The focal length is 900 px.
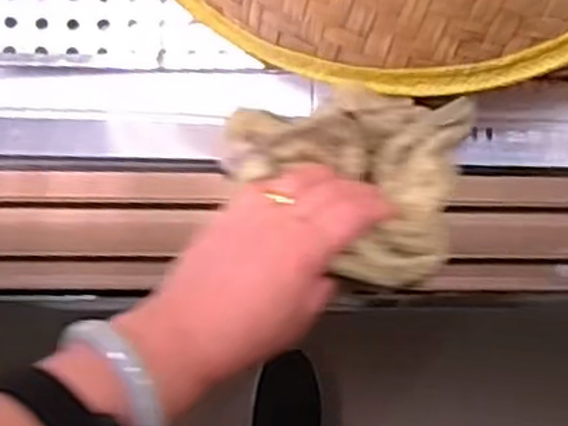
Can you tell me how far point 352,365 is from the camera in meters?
1.254

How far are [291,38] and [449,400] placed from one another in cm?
85.2

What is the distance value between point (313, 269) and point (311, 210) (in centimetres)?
3.2

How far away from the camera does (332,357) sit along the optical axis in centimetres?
125.0

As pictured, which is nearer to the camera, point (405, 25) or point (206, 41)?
point (405, 25)

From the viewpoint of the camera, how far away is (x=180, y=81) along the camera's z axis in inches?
21.81

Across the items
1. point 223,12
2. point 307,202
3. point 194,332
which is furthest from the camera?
point 223,12

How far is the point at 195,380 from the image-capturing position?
0.412 m

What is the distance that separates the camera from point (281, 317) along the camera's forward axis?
17.18 inches

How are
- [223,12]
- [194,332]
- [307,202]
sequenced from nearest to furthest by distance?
[194,332] → [307,202] → [223,12]

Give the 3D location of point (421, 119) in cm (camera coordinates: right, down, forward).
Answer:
(7.7, -5.2, 50.1)

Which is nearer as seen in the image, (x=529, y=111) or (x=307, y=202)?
(x=307, y=202)

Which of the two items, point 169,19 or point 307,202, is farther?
point 169,19

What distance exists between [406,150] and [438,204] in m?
0.038

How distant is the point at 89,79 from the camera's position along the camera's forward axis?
0.552 m

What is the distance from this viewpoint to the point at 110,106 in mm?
557

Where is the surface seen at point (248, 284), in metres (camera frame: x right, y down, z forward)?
(-0.017, 0.035, 0.433)

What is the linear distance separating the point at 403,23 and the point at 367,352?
0.845 metres

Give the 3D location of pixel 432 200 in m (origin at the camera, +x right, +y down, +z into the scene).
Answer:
(0.081, -0.007, 0.485)

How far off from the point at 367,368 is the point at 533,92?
31.04 inches

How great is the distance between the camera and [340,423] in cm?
124.6

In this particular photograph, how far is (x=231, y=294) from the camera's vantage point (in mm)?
431

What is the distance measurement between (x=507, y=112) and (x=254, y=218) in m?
0.176
